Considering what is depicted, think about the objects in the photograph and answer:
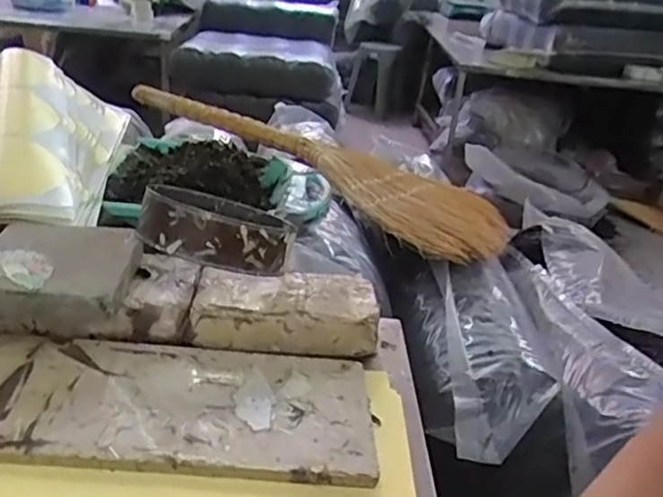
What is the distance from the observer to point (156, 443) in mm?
516

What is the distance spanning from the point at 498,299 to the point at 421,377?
0.577 ft

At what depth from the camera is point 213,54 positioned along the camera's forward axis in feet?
8.693

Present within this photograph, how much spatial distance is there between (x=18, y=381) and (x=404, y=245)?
1.724ft

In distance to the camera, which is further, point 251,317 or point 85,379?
point 251,317

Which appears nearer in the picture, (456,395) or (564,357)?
(456,395)

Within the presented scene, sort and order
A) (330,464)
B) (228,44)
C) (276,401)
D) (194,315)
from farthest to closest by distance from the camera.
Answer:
1. (228,44)
2. (194,315)
3. (276,401)
4. (330,464)

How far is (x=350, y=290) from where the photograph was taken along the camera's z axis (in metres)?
0.714

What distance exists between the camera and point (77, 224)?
2.342ft

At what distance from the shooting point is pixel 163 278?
26.67 inches

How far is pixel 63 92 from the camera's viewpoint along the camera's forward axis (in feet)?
3.294

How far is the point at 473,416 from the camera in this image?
26.18 inches

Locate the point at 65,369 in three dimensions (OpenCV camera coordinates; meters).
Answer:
(-0.255, 0.116, 0.587)

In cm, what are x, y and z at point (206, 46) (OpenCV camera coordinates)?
(-54.3, -87.5, 268.5)

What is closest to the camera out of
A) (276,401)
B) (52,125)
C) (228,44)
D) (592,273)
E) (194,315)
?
(276,401)

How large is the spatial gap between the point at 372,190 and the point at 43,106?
0.516 metres

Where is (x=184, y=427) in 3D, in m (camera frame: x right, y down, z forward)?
(-0.128, 0.156, 0.535)

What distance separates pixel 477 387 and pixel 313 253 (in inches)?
10.17

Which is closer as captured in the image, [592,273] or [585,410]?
[585,410]

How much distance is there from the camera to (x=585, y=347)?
0.742m

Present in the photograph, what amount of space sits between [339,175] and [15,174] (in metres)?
0.480

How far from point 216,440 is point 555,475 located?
1.269 feet

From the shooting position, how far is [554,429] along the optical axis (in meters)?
0.695
